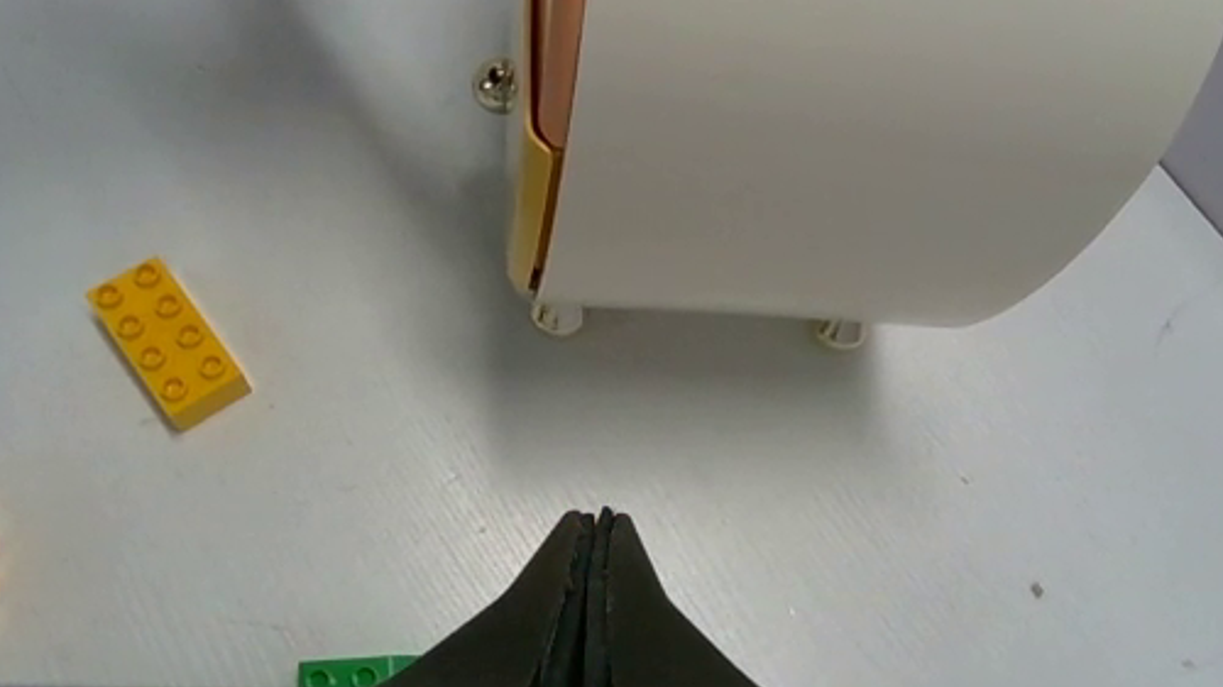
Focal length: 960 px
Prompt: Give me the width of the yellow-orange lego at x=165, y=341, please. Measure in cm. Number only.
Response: 3.2

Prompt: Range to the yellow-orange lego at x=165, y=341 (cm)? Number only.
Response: 37.0

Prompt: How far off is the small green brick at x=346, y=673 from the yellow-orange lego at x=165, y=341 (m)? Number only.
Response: 0.148

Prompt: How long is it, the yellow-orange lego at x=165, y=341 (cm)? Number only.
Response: 6.6

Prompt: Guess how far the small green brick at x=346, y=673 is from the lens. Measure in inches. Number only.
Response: 13.4

